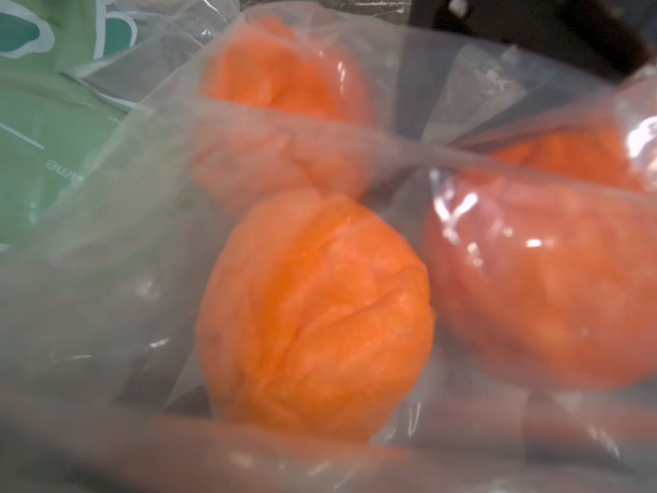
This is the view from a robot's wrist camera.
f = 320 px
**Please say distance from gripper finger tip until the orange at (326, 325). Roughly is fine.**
3 centimetres

